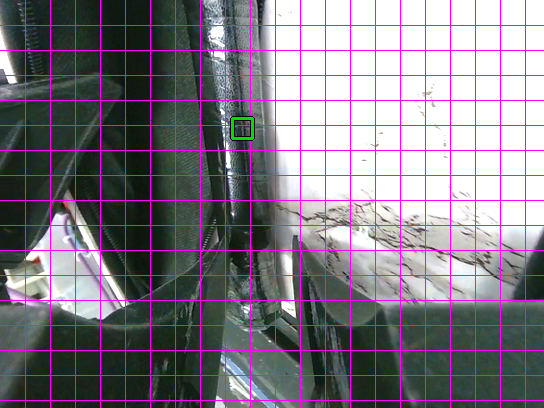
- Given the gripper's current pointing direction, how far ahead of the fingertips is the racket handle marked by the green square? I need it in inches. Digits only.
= 1.0
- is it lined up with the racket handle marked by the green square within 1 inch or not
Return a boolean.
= false
